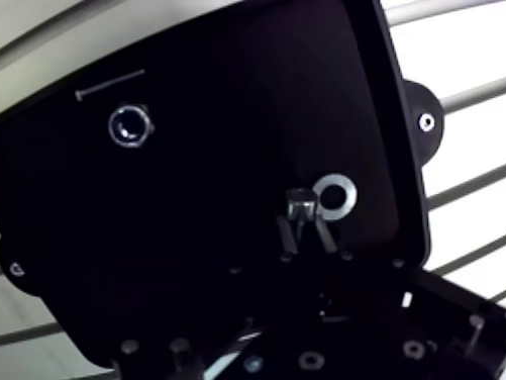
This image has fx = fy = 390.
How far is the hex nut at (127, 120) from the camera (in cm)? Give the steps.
Actual size ≈ 1.9 cm
Edge pixels: (120, 106), (140, 146)
Size in the image = √((140 − 120)² + (146 − 106)²) = 45 px
Distance from the camera = focal length × actual size ÷ size in the image = 390 × 1.9 ÷ 45 = 16.5 cm
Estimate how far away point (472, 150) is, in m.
0.18
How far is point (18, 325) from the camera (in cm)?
21.3
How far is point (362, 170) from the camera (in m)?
0.17
